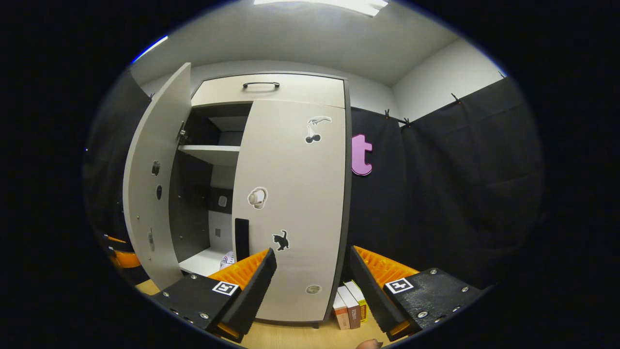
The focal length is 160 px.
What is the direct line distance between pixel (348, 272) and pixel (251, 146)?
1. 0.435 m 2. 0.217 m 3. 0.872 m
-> 3
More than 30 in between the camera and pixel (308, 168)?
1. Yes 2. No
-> 2
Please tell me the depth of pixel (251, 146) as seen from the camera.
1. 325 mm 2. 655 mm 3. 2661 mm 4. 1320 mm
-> 1
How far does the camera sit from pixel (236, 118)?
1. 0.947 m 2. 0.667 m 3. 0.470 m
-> 3
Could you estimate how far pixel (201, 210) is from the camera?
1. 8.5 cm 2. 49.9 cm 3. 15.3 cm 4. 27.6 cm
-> 2
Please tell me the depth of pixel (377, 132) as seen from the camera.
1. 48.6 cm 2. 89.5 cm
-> 2
